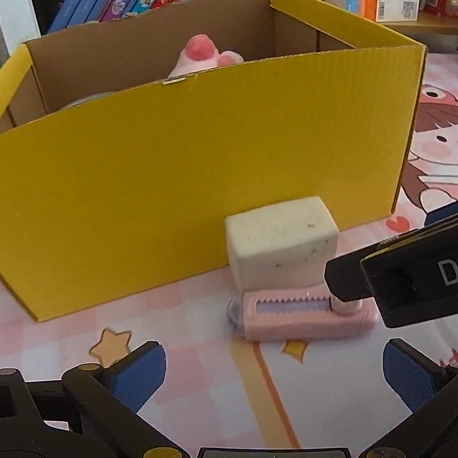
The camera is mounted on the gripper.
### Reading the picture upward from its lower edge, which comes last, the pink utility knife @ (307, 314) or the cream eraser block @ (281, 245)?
the cream eraser block

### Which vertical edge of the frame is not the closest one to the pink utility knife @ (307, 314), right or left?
left

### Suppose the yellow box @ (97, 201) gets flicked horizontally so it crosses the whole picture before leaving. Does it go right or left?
right

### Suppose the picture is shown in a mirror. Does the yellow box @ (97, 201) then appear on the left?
no

